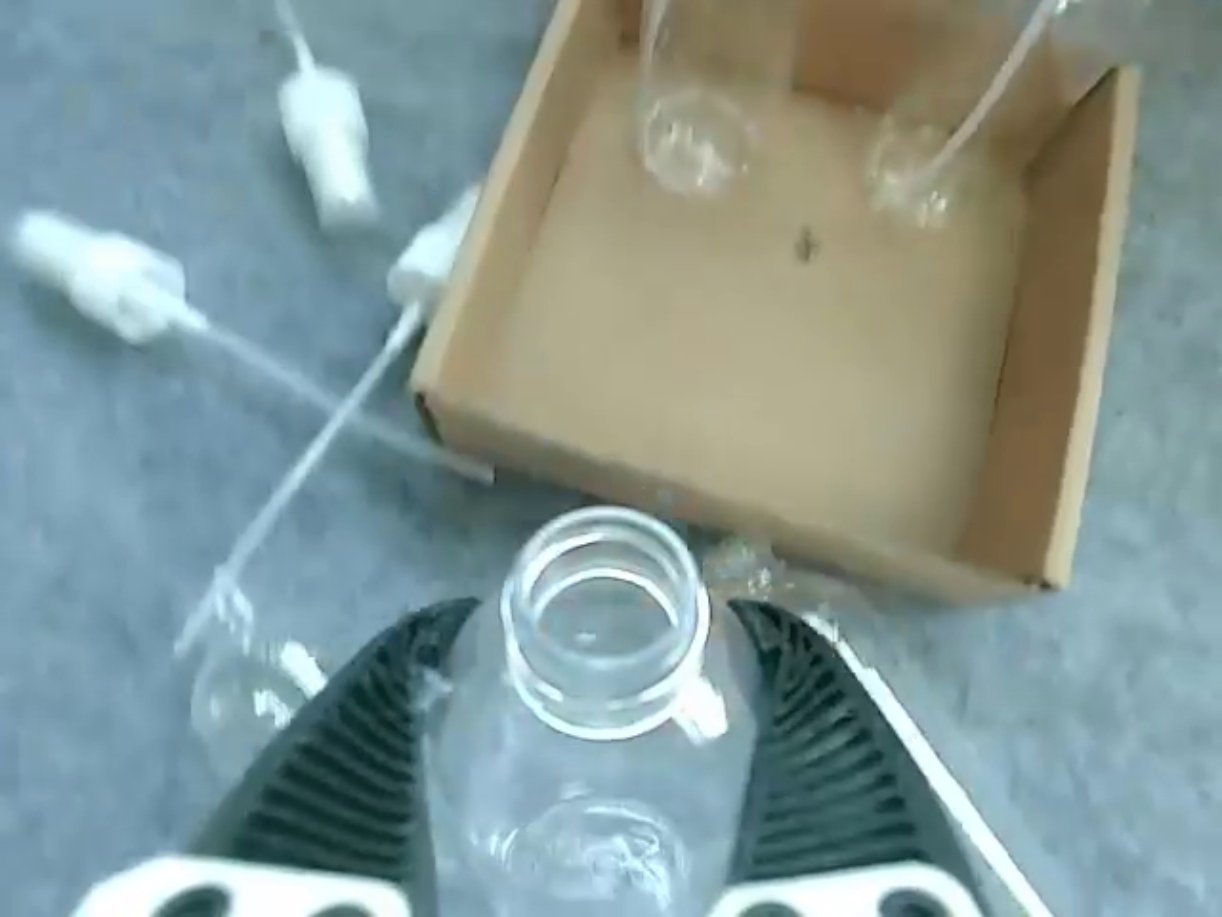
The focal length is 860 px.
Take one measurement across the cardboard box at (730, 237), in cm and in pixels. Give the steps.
Physical size ≈ 15.4 cm
Endpoints: (493, 167), (1106, 349)
Apparent size = √((1106 - 493)² + (349 - 167)²) = 639 px
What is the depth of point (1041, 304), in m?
0.237
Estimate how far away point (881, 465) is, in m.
0.238
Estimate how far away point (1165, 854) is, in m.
0.216
